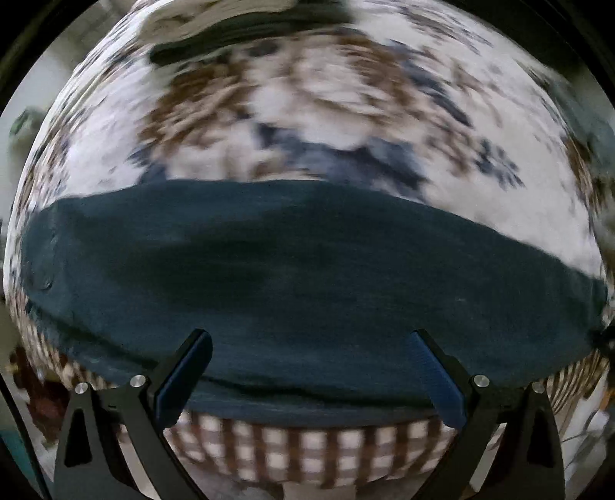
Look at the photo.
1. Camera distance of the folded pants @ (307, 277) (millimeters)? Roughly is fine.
185
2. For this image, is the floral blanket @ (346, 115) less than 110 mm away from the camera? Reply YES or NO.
NO
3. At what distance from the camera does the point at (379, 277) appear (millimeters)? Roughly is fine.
185
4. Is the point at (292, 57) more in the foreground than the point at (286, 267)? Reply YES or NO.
NO
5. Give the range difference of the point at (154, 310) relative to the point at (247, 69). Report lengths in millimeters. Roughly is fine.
-54
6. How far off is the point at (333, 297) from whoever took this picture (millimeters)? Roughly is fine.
182
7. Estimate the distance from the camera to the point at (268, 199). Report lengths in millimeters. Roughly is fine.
192
